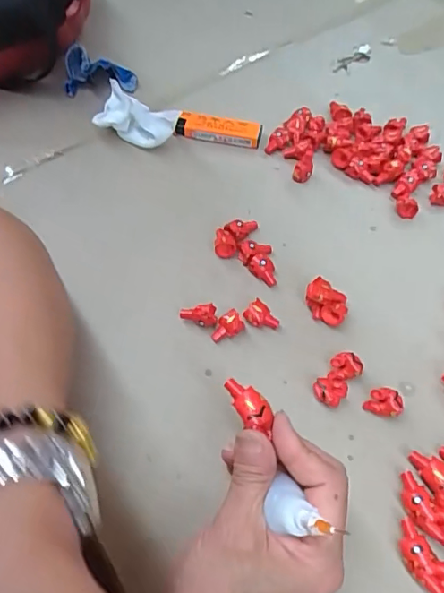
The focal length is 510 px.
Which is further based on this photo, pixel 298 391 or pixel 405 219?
pixel 405 219

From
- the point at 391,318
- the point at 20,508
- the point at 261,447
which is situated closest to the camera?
the point at 20,508

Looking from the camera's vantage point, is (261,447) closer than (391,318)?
Yes

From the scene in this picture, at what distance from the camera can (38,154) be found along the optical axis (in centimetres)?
45.8

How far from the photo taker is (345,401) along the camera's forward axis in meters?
0.34

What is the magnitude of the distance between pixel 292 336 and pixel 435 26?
0.42 m

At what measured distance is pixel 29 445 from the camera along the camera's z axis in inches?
7.00

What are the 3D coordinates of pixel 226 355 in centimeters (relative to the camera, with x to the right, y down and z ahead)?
(0.4, 4.2, 36.1)

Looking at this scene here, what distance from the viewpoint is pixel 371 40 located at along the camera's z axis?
52.0 cm

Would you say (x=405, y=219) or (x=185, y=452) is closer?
(x=185, y=452)

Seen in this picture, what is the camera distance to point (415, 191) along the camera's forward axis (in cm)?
43.1

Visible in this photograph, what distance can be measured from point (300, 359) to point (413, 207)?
0.525 ft

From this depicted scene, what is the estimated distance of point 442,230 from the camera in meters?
0.42

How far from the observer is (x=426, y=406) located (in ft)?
1.10

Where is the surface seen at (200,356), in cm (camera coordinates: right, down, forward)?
(-1.5, 4.3, 36.2)

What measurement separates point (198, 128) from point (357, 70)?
0.19 m

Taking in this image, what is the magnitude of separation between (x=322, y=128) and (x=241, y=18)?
0.21 m

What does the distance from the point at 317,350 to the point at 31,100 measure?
1.239 feet

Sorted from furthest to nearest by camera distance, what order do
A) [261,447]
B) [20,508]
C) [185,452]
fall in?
[185,452] > [261,447] > [20,508]

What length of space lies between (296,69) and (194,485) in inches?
17.41

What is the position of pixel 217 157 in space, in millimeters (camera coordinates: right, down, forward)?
(-4, -123, 456)

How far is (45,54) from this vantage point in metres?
0.45

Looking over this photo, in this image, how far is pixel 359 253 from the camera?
1.328 feet
